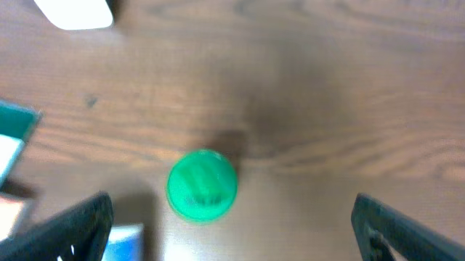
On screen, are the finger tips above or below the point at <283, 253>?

above

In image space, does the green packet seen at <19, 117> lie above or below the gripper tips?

above

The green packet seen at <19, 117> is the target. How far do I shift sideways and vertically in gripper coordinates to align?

left: 0.278 m, down: 0.041 m

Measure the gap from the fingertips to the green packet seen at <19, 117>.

~0.353 m

